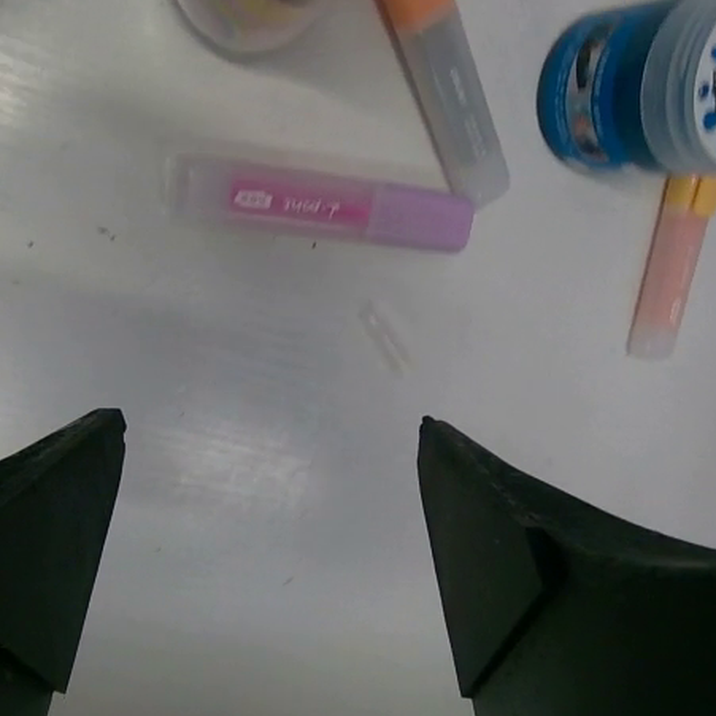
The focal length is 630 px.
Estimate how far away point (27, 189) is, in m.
0.20
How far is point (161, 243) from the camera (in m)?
0.22
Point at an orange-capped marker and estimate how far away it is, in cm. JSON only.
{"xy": [443, 83], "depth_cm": 22.7}
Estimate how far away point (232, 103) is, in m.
0.21
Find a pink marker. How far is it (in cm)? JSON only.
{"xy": [326, 211], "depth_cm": 22.3}
